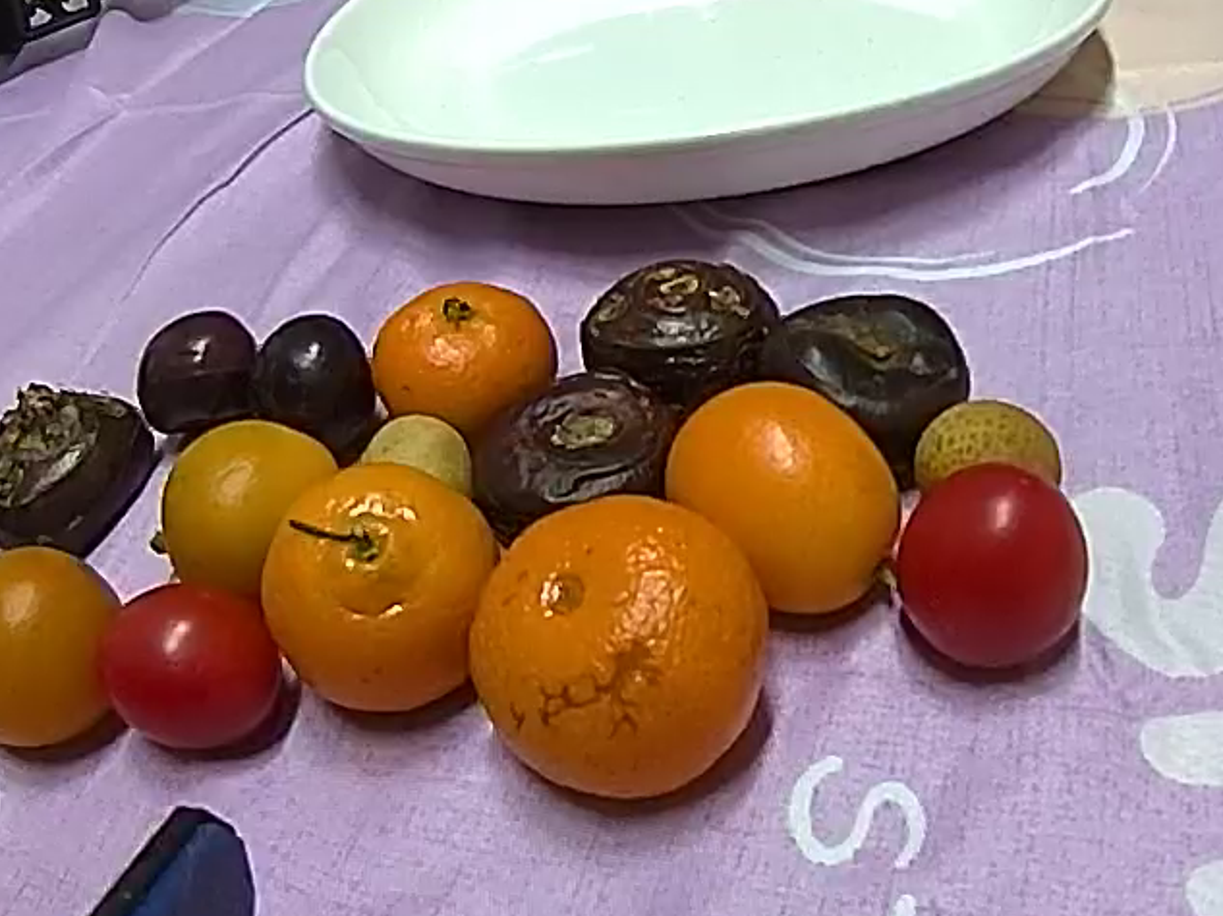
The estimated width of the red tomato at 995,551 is 29 mm.
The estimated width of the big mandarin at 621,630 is 42 mm.
